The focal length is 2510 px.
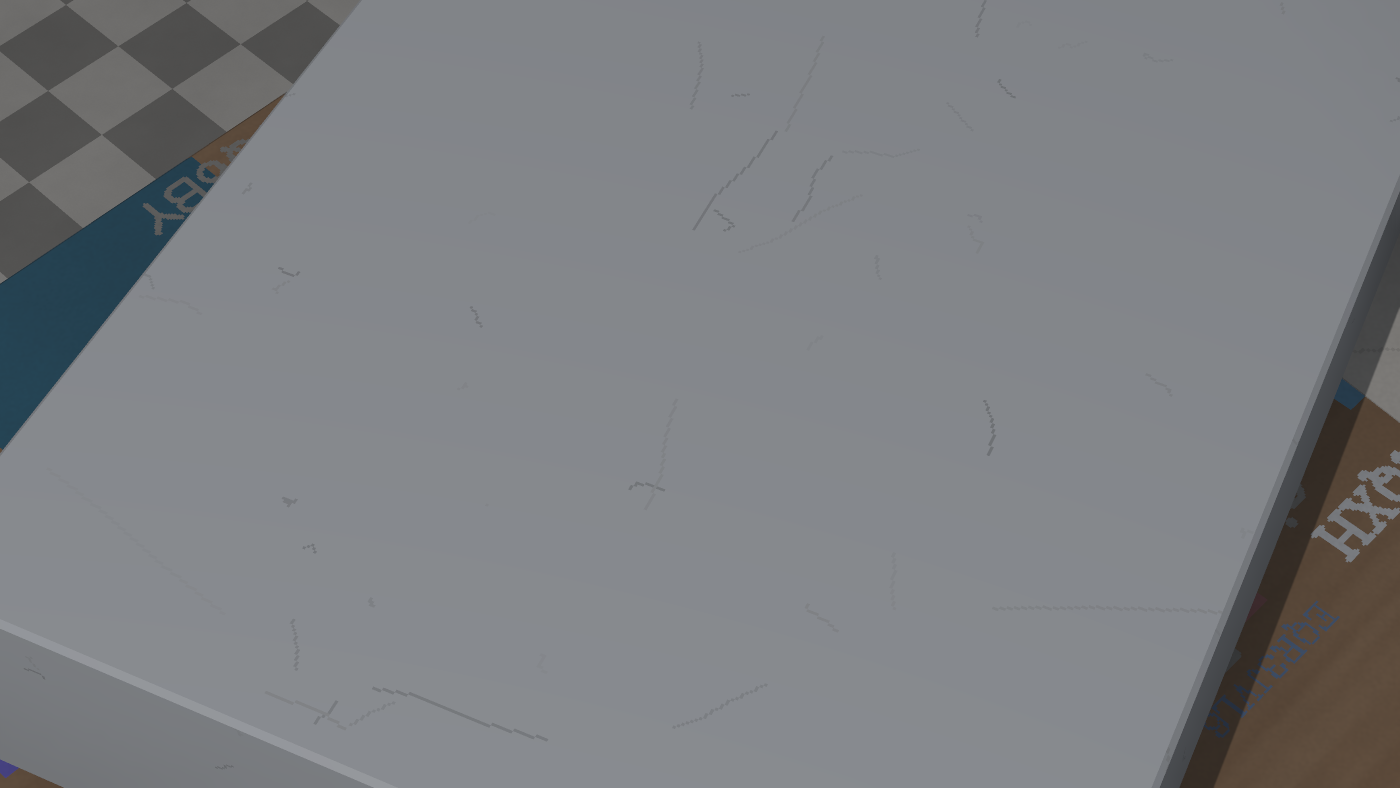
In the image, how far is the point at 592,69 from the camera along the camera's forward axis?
0.360m

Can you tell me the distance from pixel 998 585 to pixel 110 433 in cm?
11.4

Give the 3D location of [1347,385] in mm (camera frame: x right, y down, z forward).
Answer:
(97, -1, 376)

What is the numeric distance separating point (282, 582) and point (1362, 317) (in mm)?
165

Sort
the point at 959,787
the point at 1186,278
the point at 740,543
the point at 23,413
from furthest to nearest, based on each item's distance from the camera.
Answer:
the point at 23,413 → the point at 1186,278 → the point at 740,543 → the point at 959,787

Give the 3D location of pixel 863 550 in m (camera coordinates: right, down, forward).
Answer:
(0.020, 0.019, 0.308)

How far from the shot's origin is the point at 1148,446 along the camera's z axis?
12.50 inches

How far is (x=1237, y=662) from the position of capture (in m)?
0.346

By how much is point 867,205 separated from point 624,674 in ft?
0.266

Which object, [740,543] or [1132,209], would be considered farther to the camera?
[1132,209]

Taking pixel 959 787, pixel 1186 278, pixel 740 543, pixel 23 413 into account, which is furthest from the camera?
pixel 23 413

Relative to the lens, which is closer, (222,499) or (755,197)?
(222,499)

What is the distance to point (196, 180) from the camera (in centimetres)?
40.4

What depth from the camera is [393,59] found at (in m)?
0.362

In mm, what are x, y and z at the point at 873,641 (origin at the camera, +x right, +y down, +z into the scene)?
(21, 30, 300)

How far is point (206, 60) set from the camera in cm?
156.6

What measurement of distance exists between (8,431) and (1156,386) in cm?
16.9

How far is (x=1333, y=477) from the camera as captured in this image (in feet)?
1.199

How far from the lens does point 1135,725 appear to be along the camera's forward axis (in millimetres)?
293

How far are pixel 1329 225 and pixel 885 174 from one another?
60mm

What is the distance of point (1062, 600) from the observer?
11.94 inches
